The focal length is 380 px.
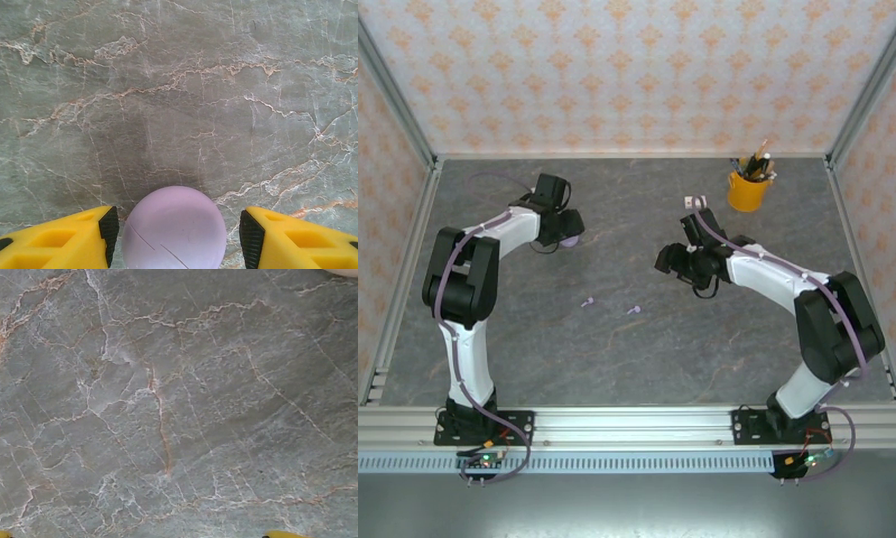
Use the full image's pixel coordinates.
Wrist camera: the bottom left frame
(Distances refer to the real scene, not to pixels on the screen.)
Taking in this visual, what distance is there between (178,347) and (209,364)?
13 millimetres

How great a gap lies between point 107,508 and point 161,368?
0.222 ft

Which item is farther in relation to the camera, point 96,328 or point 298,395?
point 96,328

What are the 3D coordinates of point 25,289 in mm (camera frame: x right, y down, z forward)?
(-68, -51, 163)

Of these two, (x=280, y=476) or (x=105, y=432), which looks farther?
(x=105, y=432)

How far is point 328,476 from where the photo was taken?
13.1 centimetres

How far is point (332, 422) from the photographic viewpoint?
0.128m

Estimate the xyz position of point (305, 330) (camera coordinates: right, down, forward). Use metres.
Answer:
(0.040, -0.023, 0.126)

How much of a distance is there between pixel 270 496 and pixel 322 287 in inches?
2.82

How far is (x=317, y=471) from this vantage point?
132 mm

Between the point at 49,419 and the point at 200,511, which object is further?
the point at 49,419

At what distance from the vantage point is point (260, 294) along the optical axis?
0.424ft

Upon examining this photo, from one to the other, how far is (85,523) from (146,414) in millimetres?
63

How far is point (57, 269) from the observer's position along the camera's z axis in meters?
0.156

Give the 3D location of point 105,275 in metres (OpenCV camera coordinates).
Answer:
(-0.029, -0.051, 0.148)

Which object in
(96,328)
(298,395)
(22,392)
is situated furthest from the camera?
(22,392)

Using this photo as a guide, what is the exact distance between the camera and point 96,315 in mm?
153

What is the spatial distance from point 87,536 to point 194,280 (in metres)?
0.121

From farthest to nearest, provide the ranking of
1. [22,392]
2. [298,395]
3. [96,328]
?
[22,392] > [96,328] > [298,395]

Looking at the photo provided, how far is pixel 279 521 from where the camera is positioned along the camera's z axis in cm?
14.0

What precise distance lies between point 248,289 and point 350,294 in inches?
1.20

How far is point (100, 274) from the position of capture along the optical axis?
149 mm

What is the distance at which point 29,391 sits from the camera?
0.172 metres
